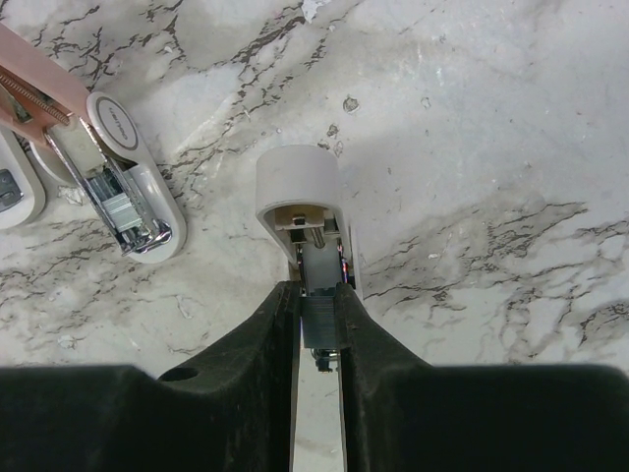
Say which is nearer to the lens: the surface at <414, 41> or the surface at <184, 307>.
The surface at <414, 41>
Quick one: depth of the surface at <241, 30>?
0.161 m
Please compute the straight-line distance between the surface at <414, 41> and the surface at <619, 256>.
0.119 m
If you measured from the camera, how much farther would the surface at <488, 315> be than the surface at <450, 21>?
0.025 m
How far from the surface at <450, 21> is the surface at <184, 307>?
0.157 m
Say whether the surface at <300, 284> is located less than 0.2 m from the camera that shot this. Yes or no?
Yes
